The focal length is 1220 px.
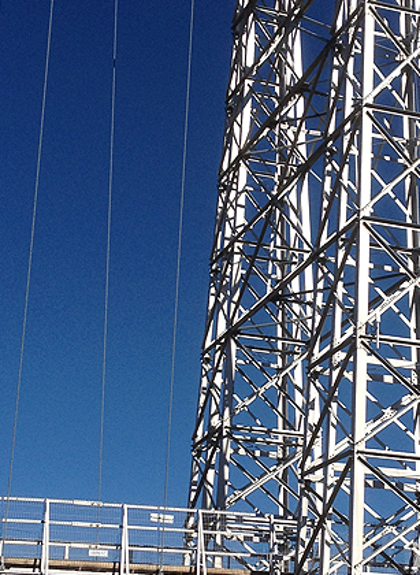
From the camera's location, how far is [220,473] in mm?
22710

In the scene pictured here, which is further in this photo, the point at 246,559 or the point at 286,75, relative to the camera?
the point at 286,75

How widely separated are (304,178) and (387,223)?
6.27 meters

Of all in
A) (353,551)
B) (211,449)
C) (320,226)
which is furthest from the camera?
(211,449)

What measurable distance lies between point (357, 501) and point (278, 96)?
10.8 metres

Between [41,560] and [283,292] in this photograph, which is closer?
[41,560]

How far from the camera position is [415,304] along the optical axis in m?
19.0

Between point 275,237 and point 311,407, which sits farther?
point 275,237

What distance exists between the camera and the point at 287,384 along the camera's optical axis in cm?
2378

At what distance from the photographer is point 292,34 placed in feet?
77.7

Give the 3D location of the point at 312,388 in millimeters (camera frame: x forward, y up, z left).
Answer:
(20043, -1655, -1690)

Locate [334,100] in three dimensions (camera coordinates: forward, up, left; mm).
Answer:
(19545, 2978, -1991)

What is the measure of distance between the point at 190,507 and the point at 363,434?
7604mm

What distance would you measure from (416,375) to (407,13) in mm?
5725

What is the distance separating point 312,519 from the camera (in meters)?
19.5

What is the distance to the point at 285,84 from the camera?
952 inches

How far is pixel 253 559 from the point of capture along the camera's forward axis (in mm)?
20581

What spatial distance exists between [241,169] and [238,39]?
2.92m

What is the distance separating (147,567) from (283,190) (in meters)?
7.25

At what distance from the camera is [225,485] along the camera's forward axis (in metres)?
22.6

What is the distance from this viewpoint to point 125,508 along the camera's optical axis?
18.9 meters

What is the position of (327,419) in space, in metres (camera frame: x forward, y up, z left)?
(19.40, -2.11, -1.88)

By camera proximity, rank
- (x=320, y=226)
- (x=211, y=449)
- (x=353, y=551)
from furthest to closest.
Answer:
1. (x=211, y=449)
2. (x=320, y=226)
3. (x=353, y=551)
